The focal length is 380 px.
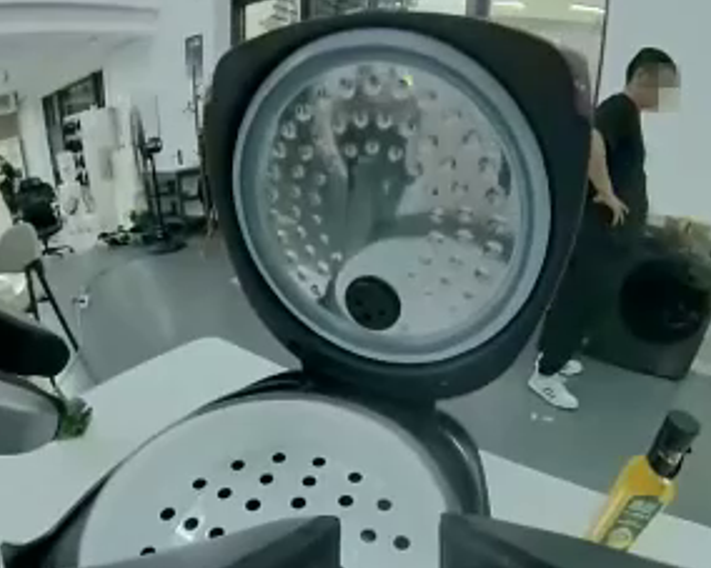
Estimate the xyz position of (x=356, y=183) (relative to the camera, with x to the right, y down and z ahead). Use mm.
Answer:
(0, -68, 255)

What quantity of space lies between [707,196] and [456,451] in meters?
2.792

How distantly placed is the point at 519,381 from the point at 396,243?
1.798 metres

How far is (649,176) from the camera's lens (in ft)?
6.731

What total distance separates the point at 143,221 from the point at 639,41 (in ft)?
15.686

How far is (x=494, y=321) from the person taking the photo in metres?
0.242

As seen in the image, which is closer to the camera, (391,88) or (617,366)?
(391,88)

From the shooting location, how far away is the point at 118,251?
378.7 cm

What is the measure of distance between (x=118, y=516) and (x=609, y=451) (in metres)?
1.757

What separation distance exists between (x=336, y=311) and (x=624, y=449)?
168.6 centimetres

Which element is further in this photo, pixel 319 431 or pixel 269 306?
pixel 269 306

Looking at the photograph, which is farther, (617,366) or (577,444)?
(617,366)

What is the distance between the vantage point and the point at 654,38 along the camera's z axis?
178.5 cm

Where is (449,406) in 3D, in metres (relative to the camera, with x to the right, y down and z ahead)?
(0.430, 0.564, 1.641)

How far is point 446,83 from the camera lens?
0.197 meters

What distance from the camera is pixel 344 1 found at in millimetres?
2970

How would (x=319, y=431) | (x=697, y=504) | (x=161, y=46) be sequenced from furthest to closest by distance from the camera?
1. (x=161, y=46)
2. (x=697, y=504)
3. (x=319, y=431)

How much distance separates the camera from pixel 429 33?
18.3cm

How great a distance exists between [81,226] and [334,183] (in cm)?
551.9

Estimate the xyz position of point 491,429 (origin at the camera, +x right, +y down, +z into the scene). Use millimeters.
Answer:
(590, 628, 1493)

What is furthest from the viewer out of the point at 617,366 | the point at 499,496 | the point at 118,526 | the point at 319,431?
the point at 617,366

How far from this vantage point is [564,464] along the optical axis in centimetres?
128.0

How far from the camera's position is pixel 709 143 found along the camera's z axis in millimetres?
1761
